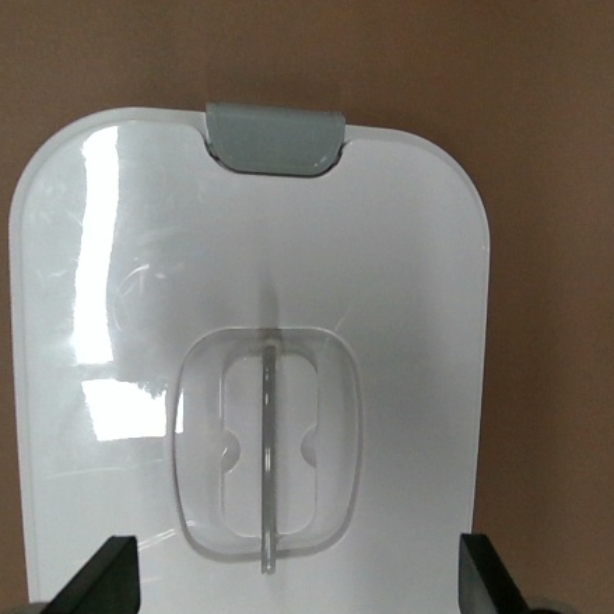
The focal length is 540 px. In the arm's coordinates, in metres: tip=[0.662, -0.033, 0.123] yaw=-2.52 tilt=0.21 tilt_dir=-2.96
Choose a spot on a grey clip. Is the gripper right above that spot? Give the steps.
Grey clip: pixel (263, 140)
Going straight down, the gripper lands at: (270, 425)
Offset right in the picture ≈ 0.002 m
Offset up in the picture ≈ 0.138 m
Picture right, in the arm's axes = (cos(yaw), sin(yaw)) = (cos(-2.52), sin(-2.52)) = (-0.813, -0.582)
Picture up, in the arm's axes = (-sin(yaw), cos(yaw)) = (0.582, -0.813)
Move = offset right × picture right + offset up × picture up = 0.002 × (-0.813, -0.582) + 0.138 × (0.582, -0.813) = (0.079, -0.113) m
New position = tip + move = (0.662, -0.033) + (0.079, -0.113) = (0.741, -0.146) m
Distance to move = √(0.079² + (-0.113)²) = 0.138 m
Lined up (within 0.02 m)? 0.138 ≥ 0.02, so no
